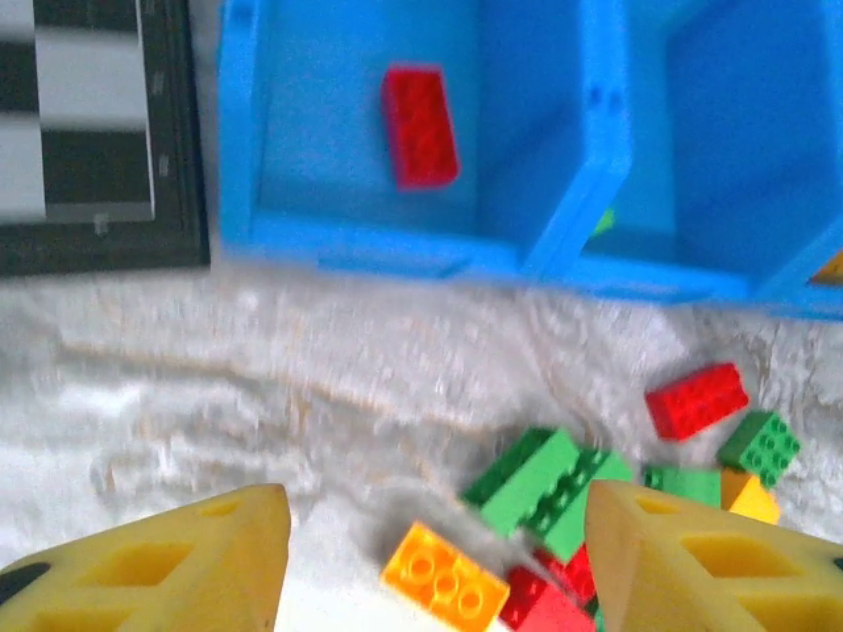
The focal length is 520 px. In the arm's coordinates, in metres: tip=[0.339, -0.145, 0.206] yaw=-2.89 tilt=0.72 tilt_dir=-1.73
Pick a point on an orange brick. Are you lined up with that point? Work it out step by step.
Orange brick: pixel (447, 576)
Where the gripper would land if it went straight down: (315, 452)
Offset right in the image ≈ 0.065 m
Offset up in the image ≈ -0.061 m
Image right, in the arm's axes = (cos(yaw), sin(yaw)) = (cos(-2.89), sin(-2.89)) = (-0.969, -0.249)
Image up, in the arm's axes = (-sin(yaw), cos(yaw)) = (0.249, -0.969)
Move = offset right · image right + offset up · image up = 0.065 · (-0.969, -0.249) + (-0.061) · (0.249, -0.969) = (-0.078, 0.043) m
Target = tip + move = (0.339, -0.145) + (-0.078, 0.043) = (0.261, -0.102) m
Distance to move = √((-0.078)² + 0.043²) = 0.089 m
Lined up (within 0.02 m)? 0.089 ≥ 0.02, so no
